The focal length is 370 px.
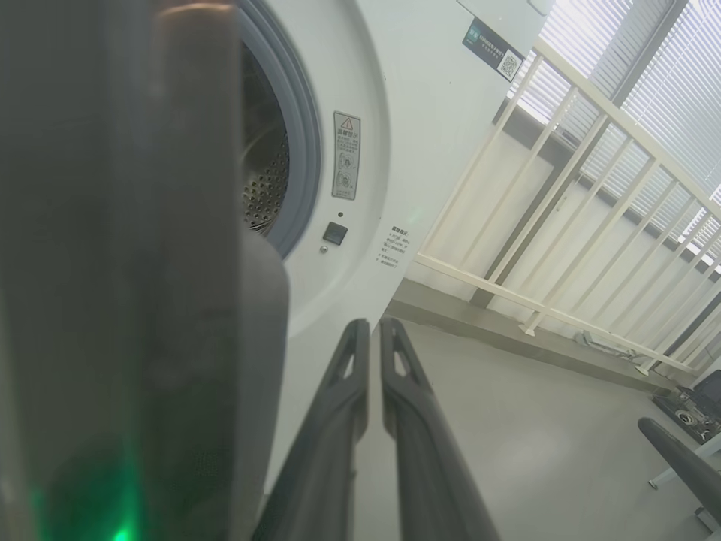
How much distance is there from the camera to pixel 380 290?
43.3 cm

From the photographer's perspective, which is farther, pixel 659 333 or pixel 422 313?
pixel 659 333

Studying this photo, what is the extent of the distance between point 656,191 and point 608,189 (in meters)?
0.26

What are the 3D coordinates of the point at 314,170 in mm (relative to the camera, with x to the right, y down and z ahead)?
(-45, -99, 373)

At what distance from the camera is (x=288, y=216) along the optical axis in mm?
388

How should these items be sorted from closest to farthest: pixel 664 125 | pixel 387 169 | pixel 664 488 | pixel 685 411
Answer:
1. pixel 387 169
2. pixel 664 488
3. pixel 664 125
4. pixel 685 411

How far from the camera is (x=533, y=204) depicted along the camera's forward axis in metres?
1.51

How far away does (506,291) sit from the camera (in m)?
1.63

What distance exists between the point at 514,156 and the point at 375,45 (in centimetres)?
124.8

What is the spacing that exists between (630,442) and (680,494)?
0.23m

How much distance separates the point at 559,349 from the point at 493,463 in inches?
39.92

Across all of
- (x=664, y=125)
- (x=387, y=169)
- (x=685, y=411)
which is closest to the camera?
(x=387, y=169)

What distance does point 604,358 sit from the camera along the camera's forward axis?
1.89 meters

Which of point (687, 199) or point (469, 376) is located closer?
point (469, 376)

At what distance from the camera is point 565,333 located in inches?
71.90

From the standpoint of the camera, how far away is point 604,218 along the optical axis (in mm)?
1564

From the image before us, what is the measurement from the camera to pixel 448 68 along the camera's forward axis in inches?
13.49

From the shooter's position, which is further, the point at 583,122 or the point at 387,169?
the point at 583,122

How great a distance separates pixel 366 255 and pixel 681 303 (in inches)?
93.38

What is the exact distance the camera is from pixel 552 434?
1.15 m

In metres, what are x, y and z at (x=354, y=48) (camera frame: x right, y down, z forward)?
(-0.005, -0.196, 0.332)

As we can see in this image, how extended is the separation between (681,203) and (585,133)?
694mm

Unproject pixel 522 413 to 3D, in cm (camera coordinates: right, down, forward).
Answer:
(55.4, 49.0, 119.3)
